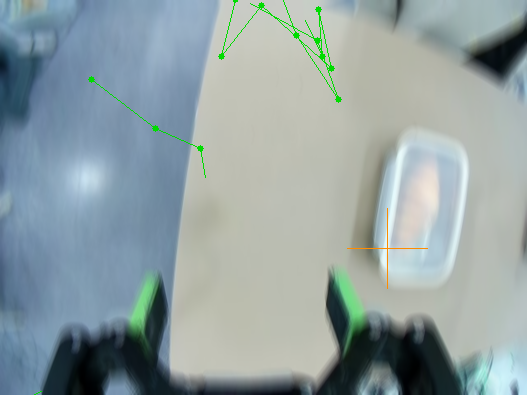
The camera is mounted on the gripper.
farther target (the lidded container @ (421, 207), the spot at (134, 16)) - The spot at (134, 16)
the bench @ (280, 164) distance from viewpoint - 38.2 cm
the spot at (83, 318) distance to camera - 121.6 cm
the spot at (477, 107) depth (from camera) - 41.1 cm
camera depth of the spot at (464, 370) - 66.5 cm
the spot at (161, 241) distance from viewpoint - 123.4 cm
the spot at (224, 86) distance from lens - 36.5 cm
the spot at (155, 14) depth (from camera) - 114.8 cm
